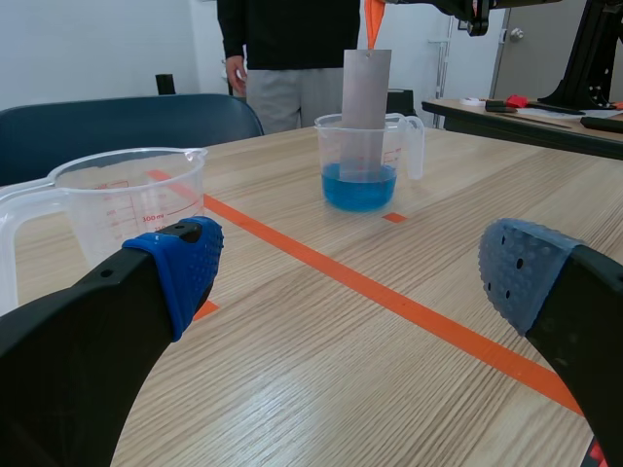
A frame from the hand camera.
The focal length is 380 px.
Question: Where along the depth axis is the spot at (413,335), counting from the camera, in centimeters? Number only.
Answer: 24.3

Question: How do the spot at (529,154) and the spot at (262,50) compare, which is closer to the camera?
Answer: spot at (529,154)

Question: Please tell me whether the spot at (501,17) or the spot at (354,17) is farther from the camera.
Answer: spot at (501,17)

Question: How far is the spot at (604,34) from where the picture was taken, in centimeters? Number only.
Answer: 90.1

